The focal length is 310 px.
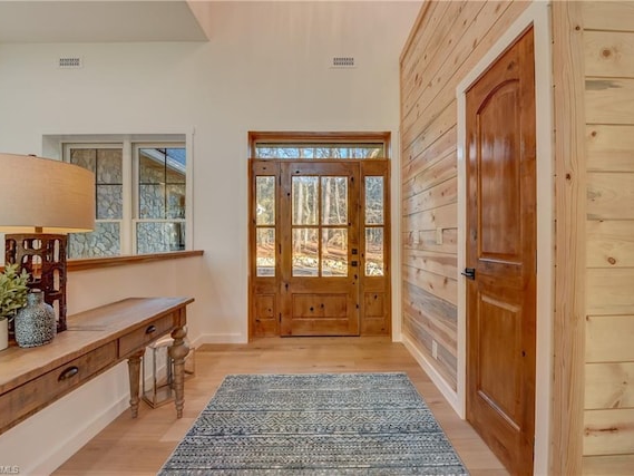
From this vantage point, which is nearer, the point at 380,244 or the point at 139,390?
the point at 139,390

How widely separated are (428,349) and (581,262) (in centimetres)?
176

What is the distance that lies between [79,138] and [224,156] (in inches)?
67.3

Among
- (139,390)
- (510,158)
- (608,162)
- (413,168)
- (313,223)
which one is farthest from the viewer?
(313,223)

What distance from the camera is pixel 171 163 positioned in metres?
3.67

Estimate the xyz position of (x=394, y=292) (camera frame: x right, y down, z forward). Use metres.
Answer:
(0.89, 0.61, 3.45)

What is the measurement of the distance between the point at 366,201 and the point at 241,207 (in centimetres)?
141

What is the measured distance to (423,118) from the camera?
8.88 feet

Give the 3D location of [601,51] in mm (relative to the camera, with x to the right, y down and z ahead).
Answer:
(1001, -655, 1051)

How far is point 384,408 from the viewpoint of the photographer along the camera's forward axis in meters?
2.04

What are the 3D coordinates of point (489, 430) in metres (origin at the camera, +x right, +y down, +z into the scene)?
(0.94, 1.05, 1.65)

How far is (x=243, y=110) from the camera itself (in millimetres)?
3479

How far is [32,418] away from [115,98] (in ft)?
10.6

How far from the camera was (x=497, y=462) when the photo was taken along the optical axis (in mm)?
1547

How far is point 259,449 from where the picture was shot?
1682mm

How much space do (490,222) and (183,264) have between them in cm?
268

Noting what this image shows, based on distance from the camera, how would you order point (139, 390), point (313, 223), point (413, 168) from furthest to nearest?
point (313, 223) > point (413, 168) > point (139, 390)

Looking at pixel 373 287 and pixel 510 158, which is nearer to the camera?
pixel 510 158

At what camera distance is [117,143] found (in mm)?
3675

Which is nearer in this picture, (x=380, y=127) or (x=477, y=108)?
(x=477, y=108)

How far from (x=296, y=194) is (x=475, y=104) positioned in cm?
213

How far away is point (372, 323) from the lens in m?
3.57

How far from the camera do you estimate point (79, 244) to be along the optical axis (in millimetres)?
3601
